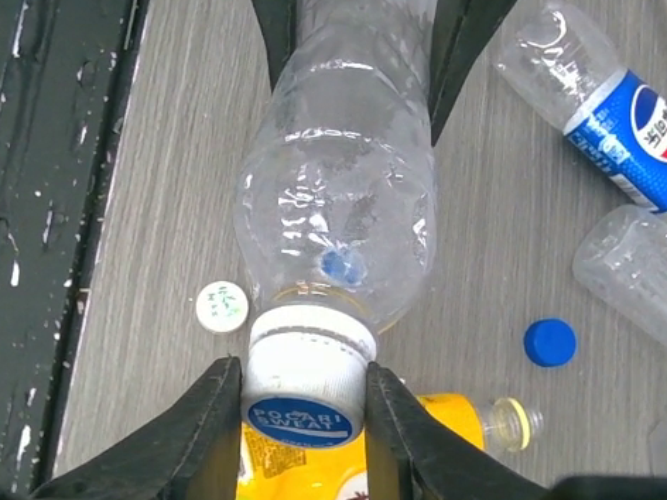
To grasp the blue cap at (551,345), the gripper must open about 1.3 inches.
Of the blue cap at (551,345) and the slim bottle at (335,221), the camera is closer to the slim bottle.
